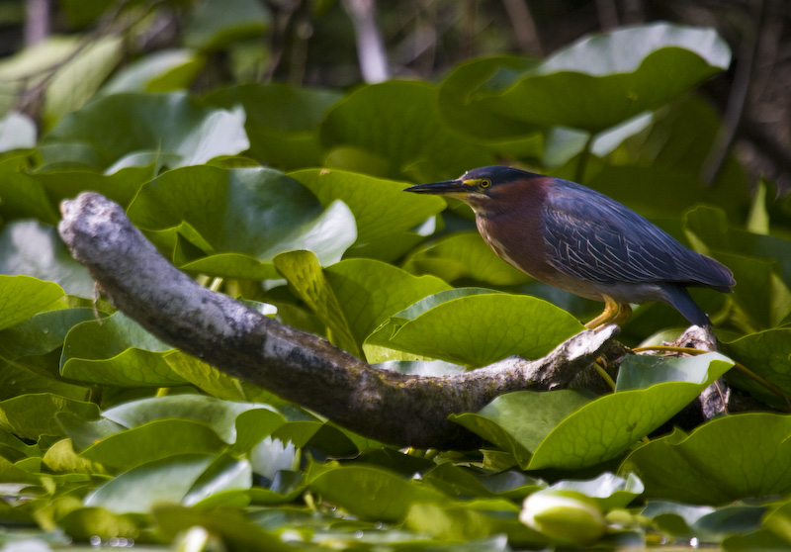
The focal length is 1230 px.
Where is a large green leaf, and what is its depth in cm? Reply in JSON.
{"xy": [595, 416], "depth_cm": 118.5}
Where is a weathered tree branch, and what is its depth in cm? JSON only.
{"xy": [292, 346], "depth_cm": 119.2}
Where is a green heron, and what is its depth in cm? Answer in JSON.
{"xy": [583, 240], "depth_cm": 163.6}
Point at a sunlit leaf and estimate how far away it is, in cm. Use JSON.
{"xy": [243, 216], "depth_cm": 150.4}
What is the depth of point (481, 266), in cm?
169.6
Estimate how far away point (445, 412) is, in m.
1.266
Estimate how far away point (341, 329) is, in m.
1.419
